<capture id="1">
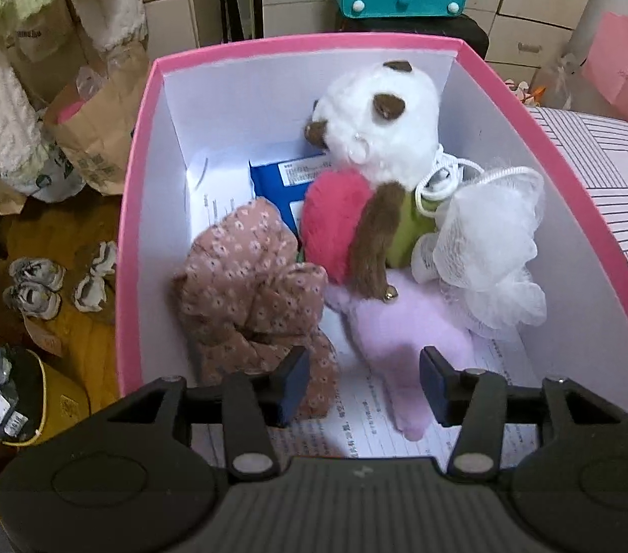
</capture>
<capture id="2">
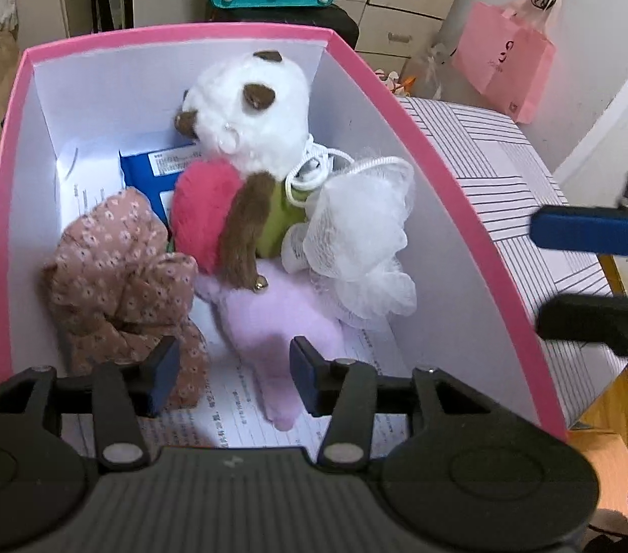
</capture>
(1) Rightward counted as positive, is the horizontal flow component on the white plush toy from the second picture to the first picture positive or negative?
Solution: positive
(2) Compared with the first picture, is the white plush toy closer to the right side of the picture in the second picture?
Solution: no
